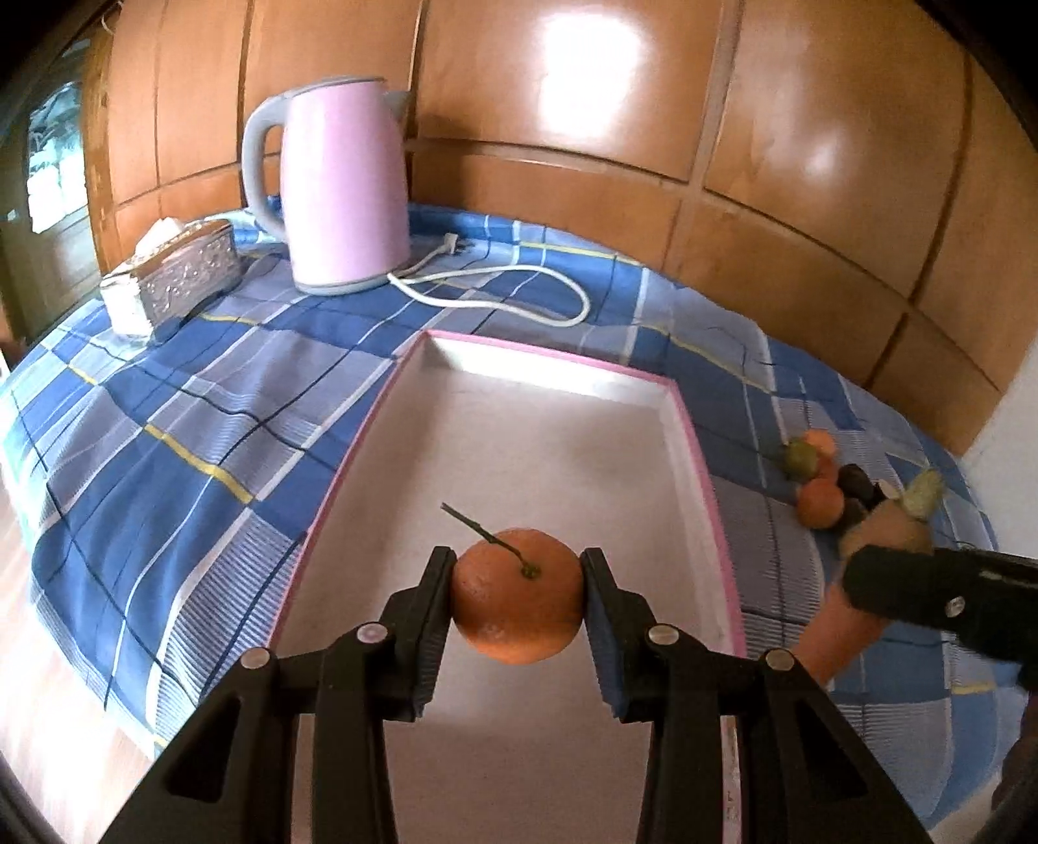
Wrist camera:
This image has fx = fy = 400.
To push the orange @ <517, 619> closer to the green fruit @ <802, 458>, which way in the camera image should the gripper shove it, left or right? right
To put the green fruit @ <802, 458> on the opposite side of the pink kettle in the camera's view, should it be moved right or left? left
If someone meant to list the pink kettle and the orange @ <517, 619> from right to left but mistakenly went left to right, which would they name first, the pink kettle or the orange @ <517, 619>? the pink kettle
